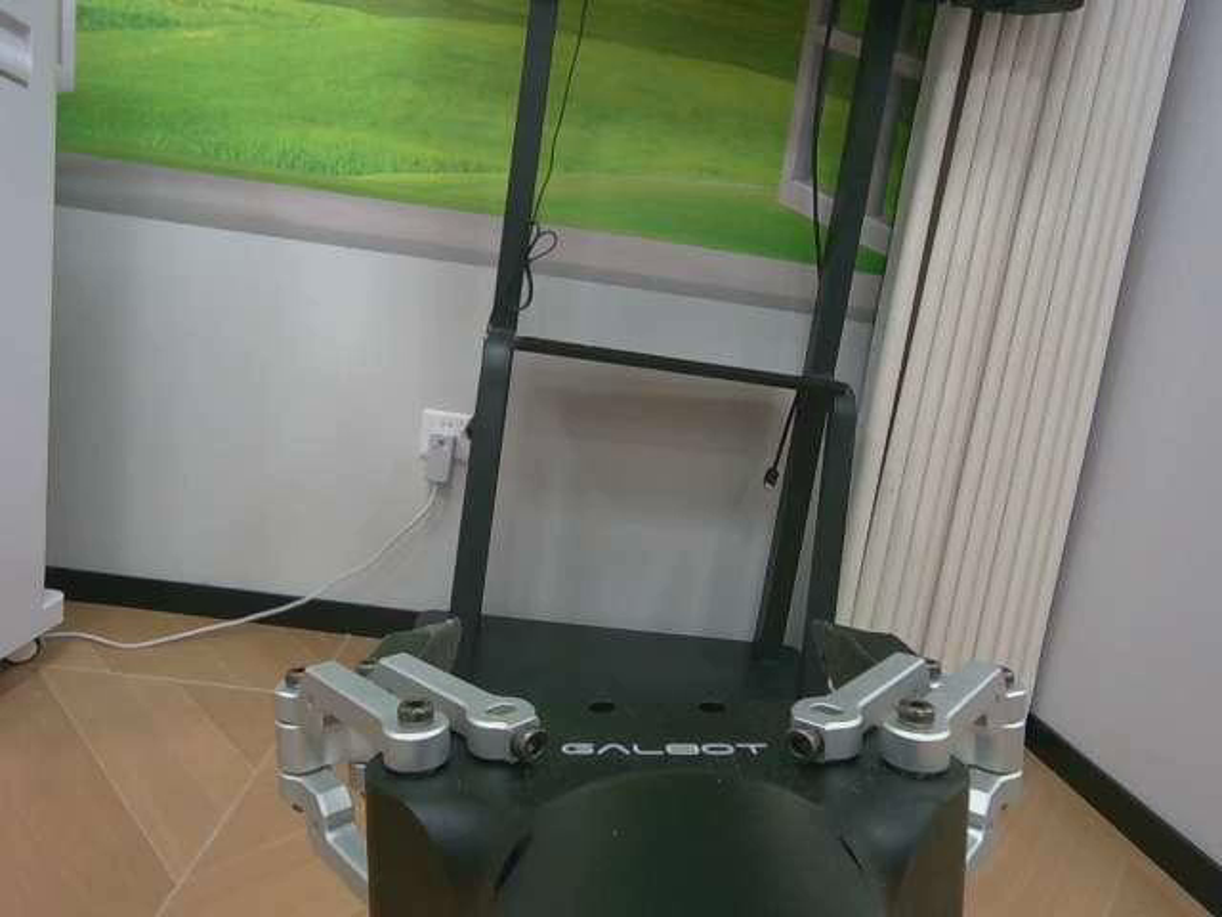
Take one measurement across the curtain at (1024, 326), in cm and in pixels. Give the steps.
Actual span ≈ 35.5 cm
Edges: (893, 297), (1106, 344)
Span in the image = √((1106 - 893)² + (344 - 297)²) = 218 px
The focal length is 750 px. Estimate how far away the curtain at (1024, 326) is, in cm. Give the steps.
Depth = focal length · actual span / span in the image = 750 · 35.5 / 218 = 122.1 cm
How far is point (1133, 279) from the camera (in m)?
1.19
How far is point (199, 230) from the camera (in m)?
1.24
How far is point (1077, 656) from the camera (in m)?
1.23
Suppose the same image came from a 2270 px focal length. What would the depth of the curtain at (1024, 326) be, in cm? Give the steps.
Depth = focal length · actual span / span in the image = 2270 · 35.5 / 218 = 369.7 cm
